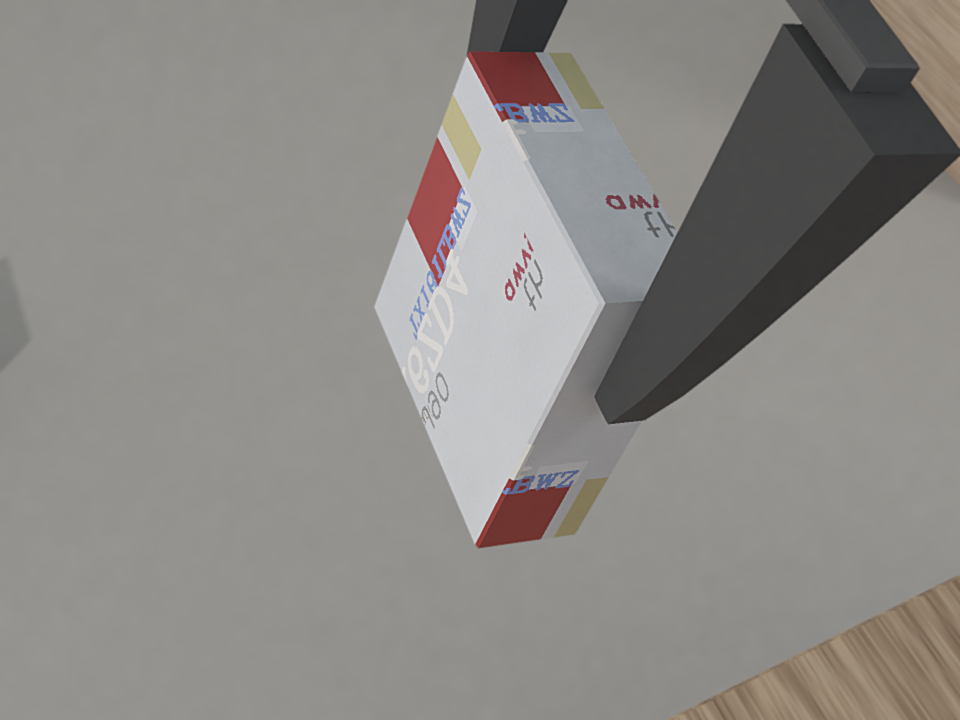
Question: Is it point x=296, y=627 or the box near x=522, y=292 that's closer to the camera? Answer in JSON.
Answer: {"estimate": "box near x=522, y=292"}

Question: Is it point x=421, y=224 or point x=763, y=14 that's closer to the camera? Answer in JSON.
Answer: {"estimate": "point x=421, y=224"}

Question: Is it point x=591, y=65 or point x=607, y=661 that's closer to the camera? Answer in JSON.
Answer: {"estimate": "point x=607, y=661"}

Question: Is it point x=609, y=380 or point x=208, y=338 that's closer to the camera? Answer in JSON.
Answer: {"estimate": "point x=609, y=380"}

